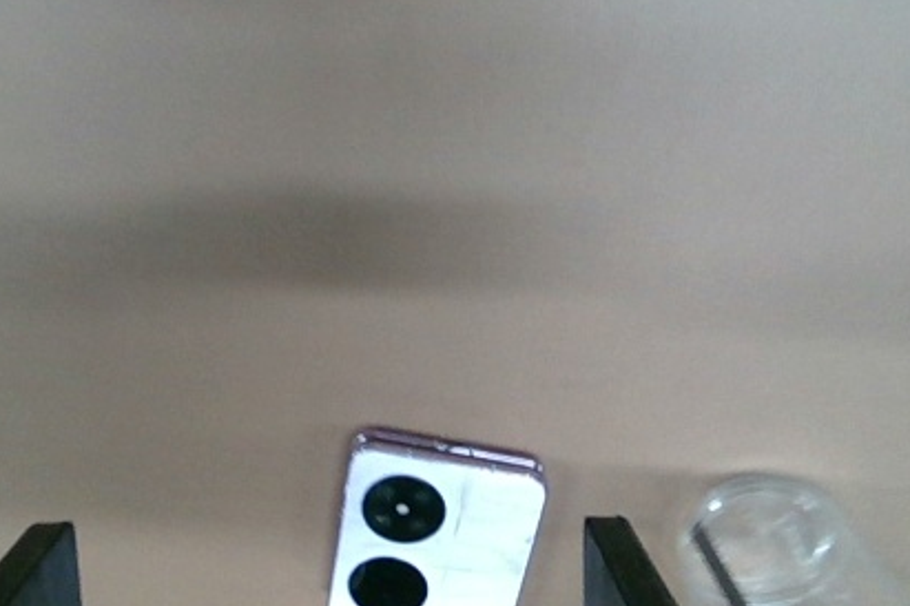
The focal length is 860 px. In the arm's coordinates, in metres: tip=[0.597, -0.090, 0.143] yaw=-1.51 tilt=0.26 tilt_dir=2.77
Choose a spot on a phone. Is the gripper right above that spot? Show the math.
Phone: at (439, 538)
Where the gripper would land: (398, 248)
Gap right in the image ≈ 0.017 m
Gap up in the image ≈ -0.118 m
Image right, in the arm's axes = (cos(yaw), sin(yaw)) = (cos(-1.51), sin(-1.51)) = (0.061, -0.998)
Image up, in the arm's axes = (-sin(yaw), cos(yaw)) = (0.998, 0.061)
Move = gap right * image right + gap up * image up = 0.017 * (0.061, -0.998) + (-0.118) * (0.998, 0.061) = (-0.117, -0.024) m
New position = tip + move = (0.597, -0.090) + (-0.117, -0.024) = (0.480, -0.114) m
Length of the move = sqrt((-0.117)^2 + (-0.024)^2) = 0.119 m
Lined up (within 0.02 m)? 0.119 >= 0.02, so no
